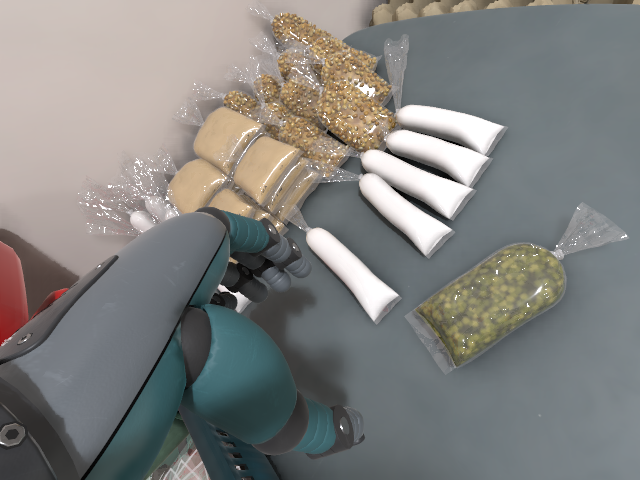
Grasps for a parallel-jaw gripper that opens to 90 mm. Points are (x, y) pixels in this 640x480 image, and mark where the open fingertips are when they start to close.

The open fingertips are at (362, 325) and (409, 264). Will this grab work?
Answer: No

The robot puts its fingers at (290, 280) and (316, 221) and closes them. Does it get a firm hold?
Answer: No

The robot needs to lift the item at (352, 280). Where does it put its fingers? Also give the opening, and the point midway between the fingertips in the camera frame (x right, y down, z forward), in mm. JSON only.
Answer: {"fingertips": [[329, 280], [362, 246]], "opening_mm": 49, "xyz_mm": [26, 25, 353]}

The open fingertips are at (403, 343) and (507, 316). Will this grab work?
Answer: No

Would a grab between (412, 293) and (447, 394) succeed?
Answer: No

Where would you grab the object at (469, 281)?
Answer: [[464, 267], [534, 341]]

